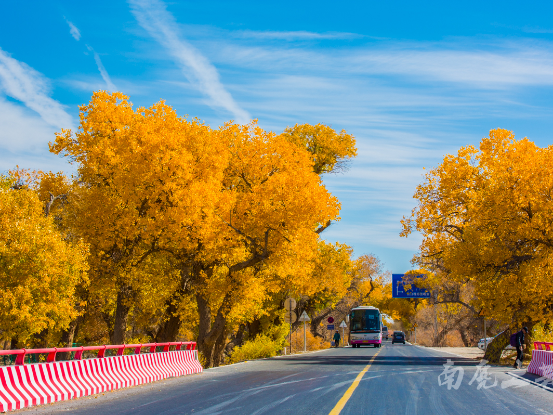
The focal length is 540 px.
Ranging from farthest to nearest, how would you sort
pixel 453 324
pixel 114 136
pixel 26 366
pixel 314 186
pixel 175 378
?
pixel 453 324 → pixel 114 136 → pixel 314 186 → pixel 175 378 → pixel 26 366

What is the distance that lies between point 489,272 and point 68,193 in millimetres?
19607

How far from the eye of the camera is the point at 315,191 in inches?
846

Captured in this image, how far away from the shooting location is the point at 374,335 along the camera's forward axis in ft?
167

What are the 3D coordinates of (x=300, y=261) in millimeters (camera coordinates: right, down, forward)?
(1140, 2565, 25486)

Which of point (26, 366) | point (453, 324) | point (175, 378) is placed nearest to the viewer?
point (26, 366)

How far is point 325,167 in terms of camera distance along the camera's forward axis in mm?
38378

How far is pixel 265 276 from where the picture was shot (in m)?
25.9

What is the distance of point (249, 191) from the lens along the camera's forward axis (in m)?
25.1

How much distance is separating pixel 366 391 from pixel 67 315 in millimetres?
15421

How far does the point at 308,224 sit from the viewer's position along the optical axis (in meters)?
22.6

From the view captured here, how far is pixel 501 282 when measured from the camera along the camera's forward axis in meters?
22.6

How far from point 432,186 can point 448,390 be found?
1928cm

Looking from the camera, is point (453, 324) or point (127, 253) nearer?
point (127, 253)

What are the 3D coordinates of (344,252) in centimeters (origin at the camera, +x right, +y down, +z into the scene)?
(591, 389, 4669)

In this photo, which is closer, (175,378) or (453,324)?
(175,378)

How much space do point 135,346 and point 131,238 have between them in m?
10.7

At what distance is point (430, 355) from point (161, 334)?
52.2ft

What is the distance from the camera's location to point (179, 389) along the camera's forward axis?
12115 millimetres

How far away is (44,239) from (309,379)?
12714mm

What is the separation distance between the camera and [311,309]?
46.5 m

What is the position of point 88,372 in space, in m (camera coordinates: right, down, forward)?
(-4.03, 3.53, 11.57)

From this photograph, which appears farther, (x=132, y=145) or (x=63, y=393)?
(x=132, y=145)
